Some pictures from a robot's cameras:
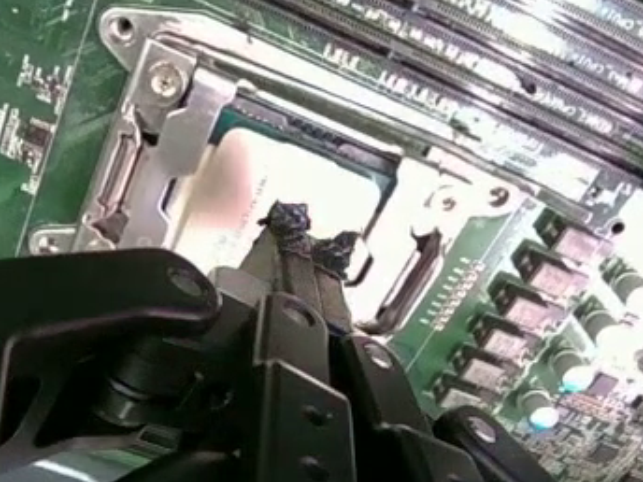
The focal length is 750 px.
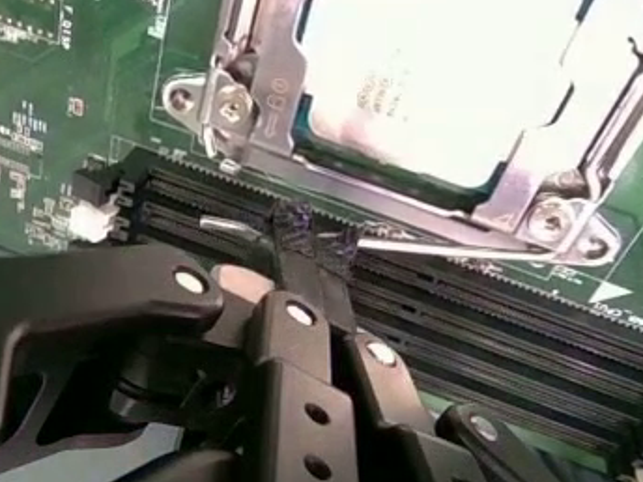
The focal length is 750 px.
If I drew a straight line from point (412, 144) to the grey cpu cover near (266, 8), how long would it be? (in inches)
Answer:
1.5 inches
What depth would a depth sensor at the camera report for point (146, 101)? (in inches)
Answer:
6.6 inches
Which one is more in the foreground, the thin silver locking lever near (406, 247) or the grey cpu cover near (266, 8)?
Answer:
the grey cpu cover
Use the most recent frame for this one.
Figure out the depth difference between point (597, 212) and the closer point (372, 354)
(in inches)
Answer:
1.3 inches
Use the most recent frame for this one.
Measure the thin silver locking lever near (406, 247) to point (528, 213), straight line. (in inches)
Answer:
1.0 inches
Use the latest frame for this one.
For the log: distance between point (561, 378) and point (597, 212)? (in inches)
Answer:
1.8 inches
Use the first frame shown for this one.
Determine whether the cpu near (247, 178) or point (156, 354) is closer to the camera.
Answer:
point (156, 354)
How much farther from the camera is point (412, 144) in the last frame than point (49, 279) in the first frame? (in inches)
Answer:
2.3 inches
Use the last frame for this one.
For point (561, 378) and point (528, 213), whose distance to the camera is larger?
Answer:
point (561, 378)
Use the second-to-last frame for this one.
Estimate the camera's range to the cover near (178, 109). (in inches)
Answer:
6.4 inches
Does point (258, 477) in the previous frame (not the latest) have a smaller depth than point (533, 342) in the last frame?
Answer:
yes
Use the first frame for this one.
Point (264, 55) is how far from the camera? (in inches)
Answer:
6.4 inches
